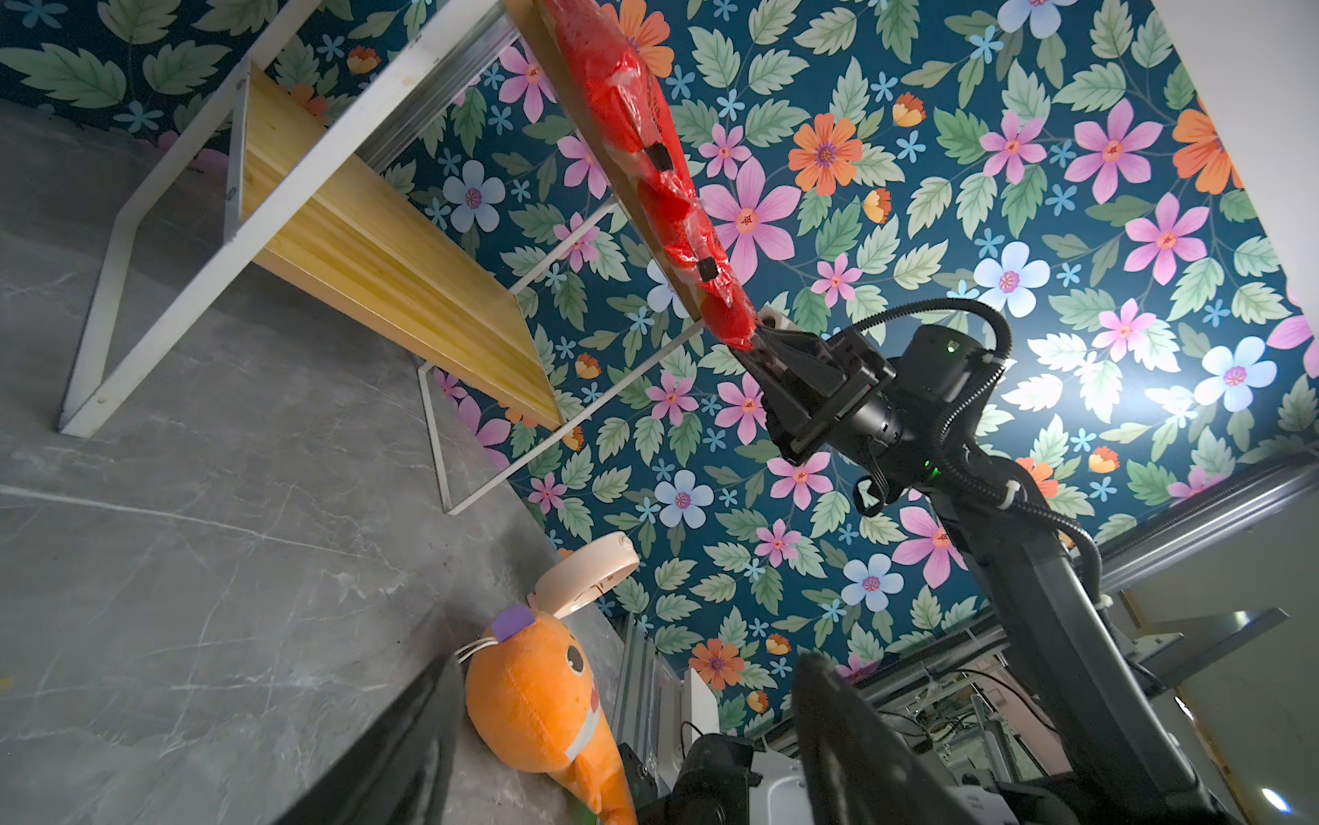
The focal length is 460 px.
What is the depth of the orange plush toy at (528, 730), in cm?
34.0
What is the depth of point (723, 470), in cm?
68.4
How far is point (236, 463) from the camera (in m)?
0.33
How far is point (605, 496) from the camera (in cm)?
71.5
